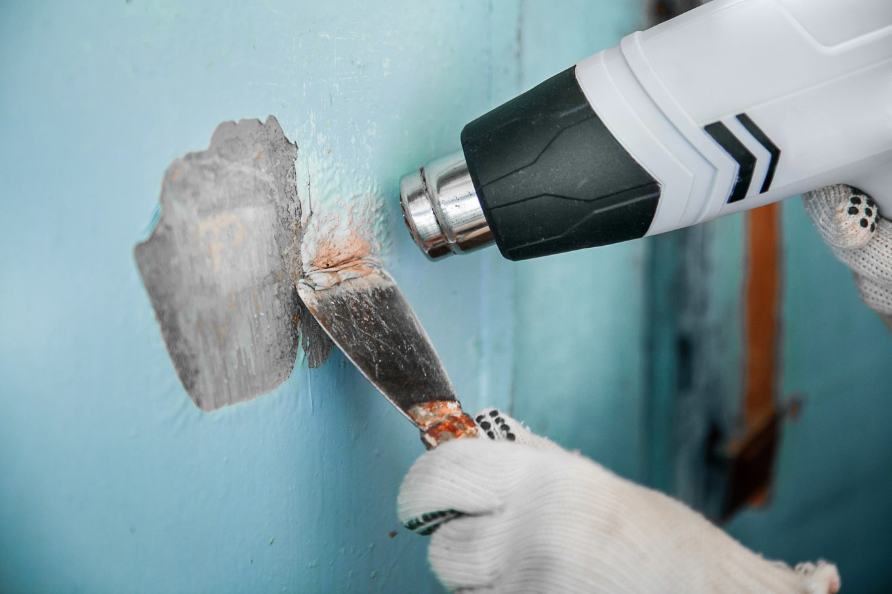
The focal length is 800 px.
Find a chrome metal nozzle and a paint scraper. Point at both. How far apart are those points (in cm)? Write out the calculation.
Chrome metal nozzle: pixel (443, 208), depth: about 30.7 cm
Paint scraper: pixel (386, 344), depth: about 30.2 cm
Gap in the image plane: about 5.6 cm
Depth gap = 30.7 - 30.2 = 0.5 cm
Distance = sqrt(gap in the image plane^2 + depth gap^2) = sqrt(5.6^2 + 0.5^2) = 5.6 cm
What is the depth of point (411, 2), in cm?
33.0
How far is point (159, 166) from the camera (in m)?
0.24
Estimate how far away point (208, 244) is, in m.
0.26
